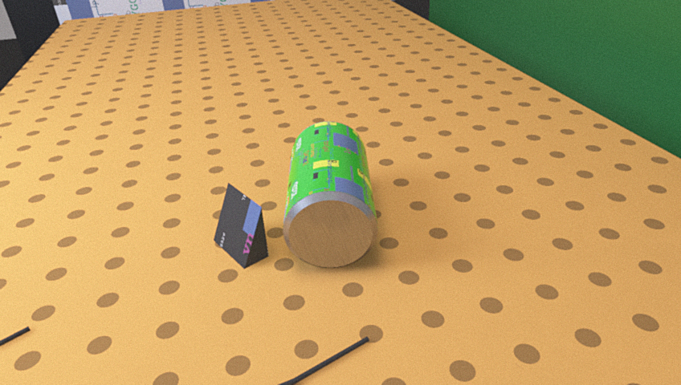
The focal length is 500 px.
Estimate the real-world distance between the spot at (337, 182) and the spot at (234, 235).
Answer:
around 9.6 centimeters
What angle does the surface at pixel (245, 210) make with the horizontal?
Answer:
around 64°
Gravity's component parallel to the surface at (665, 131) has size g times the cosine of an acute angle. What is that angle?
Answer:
around 0°
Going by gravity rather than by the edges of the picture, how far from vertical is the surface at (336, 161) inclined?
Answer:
around 79°
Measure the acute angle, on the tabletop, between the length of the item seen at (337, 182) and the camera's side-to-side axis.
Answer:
around 88°
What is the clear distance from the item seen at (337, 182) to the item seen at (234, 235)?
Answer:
around 1.5 centimeters
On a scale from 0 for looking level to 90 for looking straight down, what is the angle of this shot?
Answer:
around 32°
